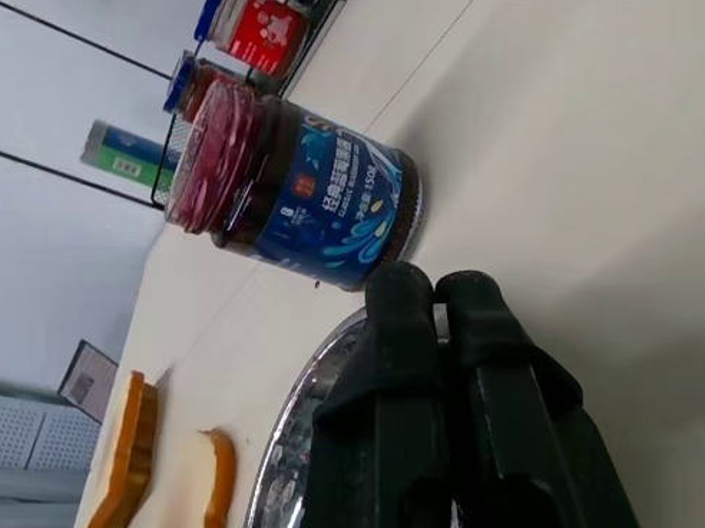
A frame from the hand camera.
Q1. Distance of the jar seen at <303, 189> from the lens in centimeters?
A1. 18.5 centimetres

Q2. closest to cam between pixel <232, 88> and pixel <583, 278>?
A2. pixel <583, 278>

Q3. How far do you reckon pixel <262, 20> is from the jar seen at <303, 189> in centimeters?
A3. 30.3 centimetres

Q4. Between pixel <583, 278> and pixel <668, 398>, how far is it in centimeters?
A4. 3.5 centimetres

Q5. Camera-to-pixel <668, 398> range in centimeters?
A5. 10.2 centimetres

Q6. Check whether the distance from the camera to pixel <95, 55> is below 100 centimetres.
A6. yes

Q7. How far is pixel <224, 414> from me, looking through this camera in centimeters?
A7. 34.5 centimetres

